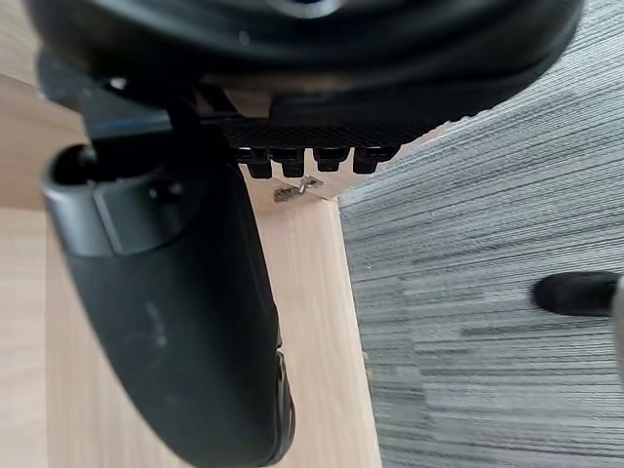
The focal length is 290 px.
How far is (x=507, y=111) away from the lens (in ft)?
1.76

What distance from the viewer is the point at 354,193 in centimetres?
69.9

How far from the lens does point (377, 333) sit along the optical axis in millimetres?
643

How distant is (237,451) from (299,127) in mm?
81

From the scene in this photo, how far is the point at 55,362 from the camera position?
372 millimetres

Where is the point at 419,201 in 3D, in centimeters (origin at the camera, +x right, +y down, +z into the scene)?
(21.4, -7.4, 61.4)

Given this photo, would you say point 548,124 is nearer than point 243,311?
No

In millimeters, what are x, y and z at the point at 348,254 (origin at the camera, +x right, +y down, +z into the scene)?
(74, 42, 696)

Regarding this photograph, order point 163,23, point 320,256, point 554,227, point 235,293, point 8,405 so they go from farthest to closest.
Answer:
1. point 320,256
2. point 554,227
3. point 8,405
4. point 235,293
5. point 163,23

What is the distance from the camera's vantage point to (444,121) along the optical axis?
0.07 m

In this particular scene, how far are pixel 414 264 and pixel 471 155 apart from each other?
0.24 metres

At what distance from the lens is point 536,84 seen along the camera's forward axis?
1.688 feet

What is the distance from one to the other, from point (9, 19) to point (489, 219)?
25.73 inches

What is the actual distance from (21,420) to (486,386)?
720 millimetres

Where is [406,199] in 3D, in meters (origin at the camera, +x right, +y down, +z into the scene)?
(0.190, -0.080, 0.631)

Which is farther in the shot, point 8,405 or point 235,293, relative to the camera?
point 8,405

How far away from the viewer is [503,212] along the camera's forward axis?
0.53m

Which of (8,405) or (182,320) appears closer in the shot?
(182,320)

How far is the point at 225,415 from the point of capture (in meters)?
0.07

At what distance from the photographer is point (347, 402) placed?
0.60 m

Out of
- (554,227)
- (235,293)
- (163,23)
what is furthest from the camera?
(554,227)

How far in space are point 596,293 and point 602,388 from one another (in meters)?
0.15

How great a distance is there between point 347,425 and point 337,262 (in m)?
0.33
